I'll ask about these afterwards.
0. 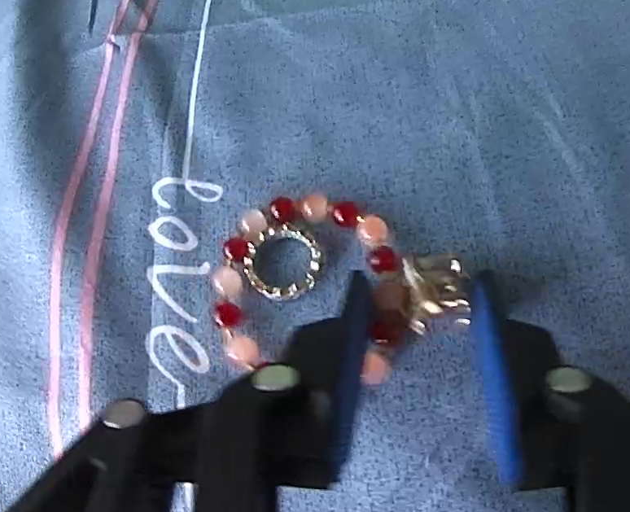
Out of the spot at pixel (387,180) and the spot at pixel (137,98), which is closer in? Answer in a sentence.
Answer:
It's the spot at pixel (387,180).
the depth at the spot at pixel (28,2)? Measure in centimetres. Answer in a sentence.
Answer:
I'd say 22.9 centimetres.
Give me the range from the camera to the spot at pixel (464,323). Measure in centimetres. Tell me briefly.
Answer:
Roughly 12.7 centimetres from the viewpoint.
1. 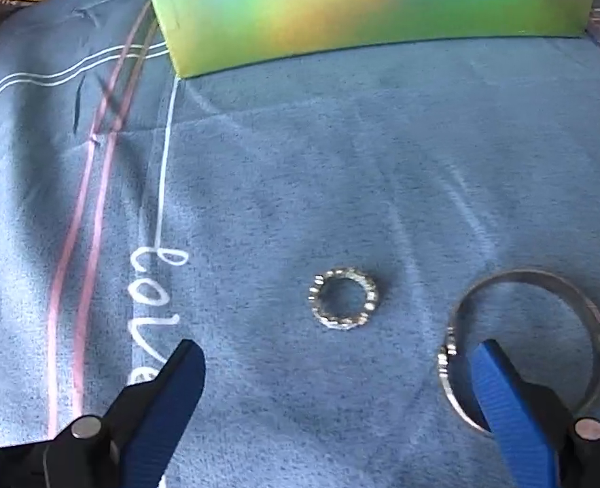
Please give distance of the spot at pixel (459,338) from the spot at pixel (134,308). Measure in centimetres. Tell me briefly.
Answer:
11.7 centimetres or so.
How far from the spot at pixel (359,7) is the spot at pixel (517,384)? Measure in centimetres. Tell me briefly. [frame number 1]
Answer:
19.9 centimetres or so.
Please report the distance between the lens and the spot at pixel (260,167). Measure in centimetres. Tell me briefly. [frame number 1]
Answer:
Roughly 17.9 centimetres from the viewpoint.
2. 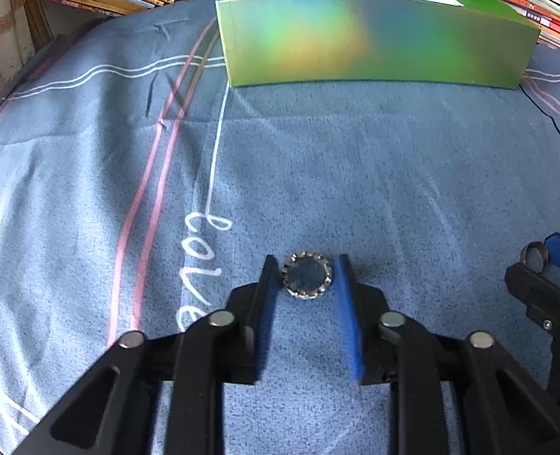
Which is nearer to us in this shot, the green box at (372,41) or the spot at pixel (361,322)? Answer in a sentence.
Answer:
The spot at pixel (361,322) is in front.
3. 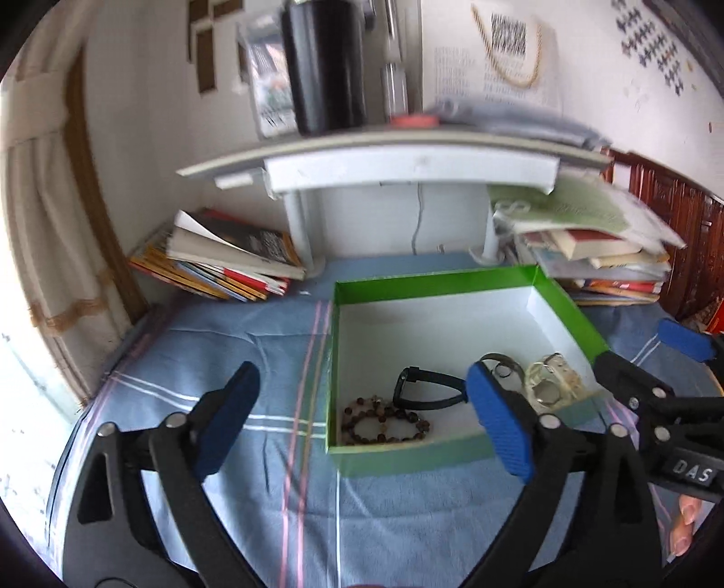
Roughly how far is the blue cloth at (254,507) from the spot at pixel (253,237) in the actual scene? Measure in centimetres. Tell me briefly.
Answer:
Around 40.8 centimetres.
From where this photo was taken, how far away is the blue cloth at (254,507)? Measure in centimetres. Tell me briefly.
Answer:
About 17.5 centimetres.
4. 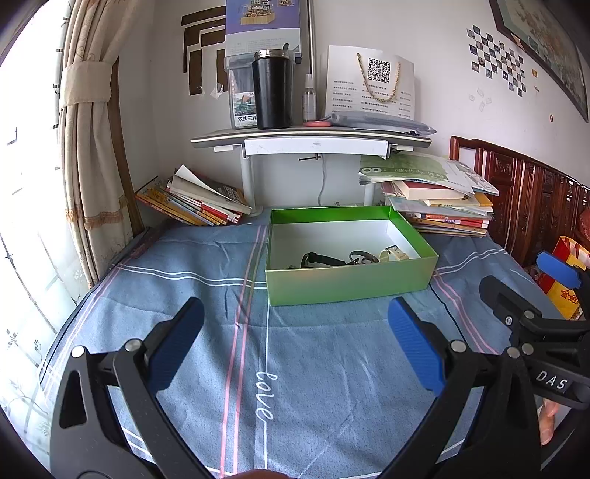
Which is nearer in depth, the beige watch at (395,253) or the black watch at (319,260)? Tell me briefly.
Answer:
the beige watch
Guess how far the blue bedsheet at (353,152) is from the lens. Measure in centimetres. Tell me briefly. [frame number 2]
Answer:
Roughly 16.8 centimetres from the viewpoint.
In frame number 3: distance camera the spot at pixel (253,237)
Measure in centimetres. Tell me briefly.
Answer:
45.4 centimetres, roughly.
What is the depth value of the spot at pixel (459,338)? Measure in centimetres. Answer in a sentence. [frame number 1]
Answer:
The depth is 12.8 centimetres.
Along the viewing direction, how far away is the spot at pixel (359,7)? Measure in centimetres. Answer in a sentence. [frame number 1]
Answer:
It's about 19.9 centimetres away.
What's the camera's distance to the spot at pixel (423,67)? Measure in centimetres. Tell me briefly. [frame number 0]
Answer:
Looks like 16.5 centimetres.
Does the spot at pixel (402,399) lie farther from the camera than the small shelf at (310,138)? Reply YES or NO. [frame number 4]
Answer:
NO
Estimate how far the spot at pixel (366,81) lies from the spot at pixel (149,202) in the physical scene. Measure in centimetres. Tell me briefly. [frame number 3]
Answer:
Best guess: 45.9 centimetres.
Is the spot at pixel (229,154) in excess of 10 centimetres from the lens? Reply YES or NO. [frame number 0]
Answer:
YES
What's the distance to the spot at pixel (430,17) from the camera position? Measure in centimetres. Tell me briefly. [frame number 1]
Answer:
Roughly 20.7 centimetres.
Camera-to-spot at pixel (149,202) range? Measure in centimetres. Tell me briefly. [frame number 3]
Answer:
41.6 centimetres.
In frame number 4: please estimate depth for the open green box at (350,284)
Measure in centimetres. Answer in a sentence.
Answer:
It's roughly 32.2 centimetres from the lens.
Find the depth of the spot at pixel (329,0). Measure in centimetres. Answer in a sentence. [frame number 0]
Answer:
I'd estimate 18.8 centimetres.
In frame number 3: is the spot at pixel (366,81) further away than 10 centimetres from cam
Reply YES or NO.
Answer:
YES
